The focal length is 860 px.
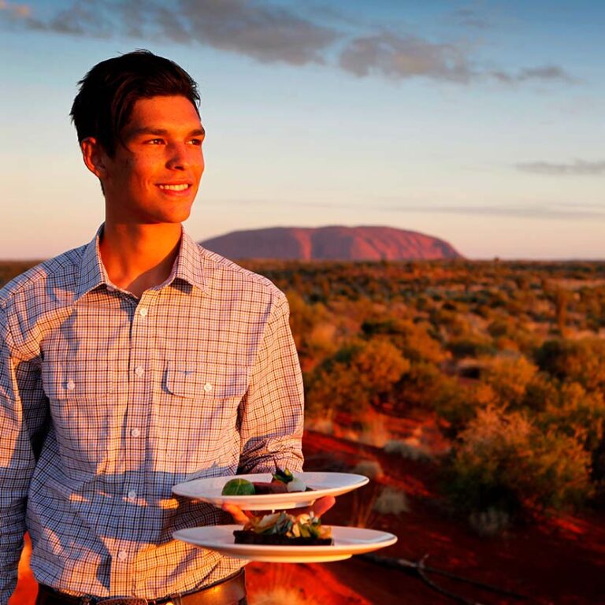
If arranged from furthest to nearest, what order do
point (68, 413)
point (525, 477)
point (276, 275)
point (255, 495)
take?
point (276, 275) → point (525, 477) → point (68, 413) → point (255, 495)

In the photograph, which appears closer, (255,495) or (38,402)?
(255,495)

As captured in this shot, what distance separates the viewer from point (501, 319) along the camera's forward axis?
90.4 ft

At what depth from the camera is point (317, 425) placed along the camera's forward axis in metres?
13.0

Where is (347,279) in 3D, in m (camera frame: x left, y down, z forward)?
(-2.63, -1.37, 50.75)

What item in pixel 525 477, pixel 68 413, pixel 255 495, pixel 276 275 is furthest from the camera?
pixel 276 275

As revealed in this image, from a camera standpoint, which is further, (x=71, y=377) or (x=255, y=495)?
(x=71, y=377)

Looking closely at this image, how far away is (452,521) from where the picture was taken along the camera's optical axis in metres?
9.45

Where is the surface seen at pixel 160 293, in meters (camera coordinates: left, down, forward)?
(0.39, -0.02, 2.36)

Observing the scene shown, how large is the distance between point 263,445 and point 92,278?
68 centimetres

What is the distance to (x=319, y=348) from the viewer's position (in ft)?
60.3

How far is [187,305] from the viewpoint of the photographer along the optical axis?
2383 mm

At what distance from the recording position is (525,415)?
418 inches

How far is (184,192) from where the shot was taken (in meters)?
2.28

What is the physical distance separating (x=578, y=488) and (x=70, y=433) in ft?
27.8

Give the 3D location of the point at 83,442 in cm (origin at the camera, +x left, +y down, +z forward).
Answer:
(58, 37, 227)

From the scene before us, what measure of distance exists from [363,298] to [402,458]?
2293 cm

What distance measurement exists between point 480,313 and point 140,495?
29775 millimetres

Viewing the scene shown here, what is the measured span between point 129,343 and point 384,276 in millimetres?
55233

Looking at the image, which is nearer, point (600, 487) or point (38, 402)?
point (38, 402)

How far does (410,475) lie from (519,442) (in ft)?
4.92

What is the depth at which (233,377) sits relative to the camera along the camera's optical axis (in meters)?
2.36

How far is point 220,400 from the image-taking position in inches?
92.3
